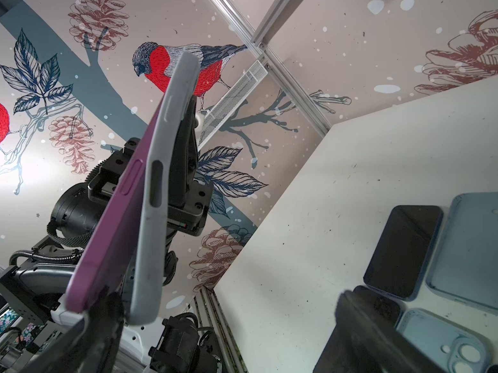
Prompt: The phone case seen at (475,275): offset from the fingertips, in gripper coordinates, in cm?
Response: You'd move 29.0 centimeters to the right, 12.4 centimeters down and 11.5 centimeters forward.

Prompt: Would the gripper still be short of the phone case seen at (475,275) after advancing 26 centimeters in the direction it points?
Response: No.

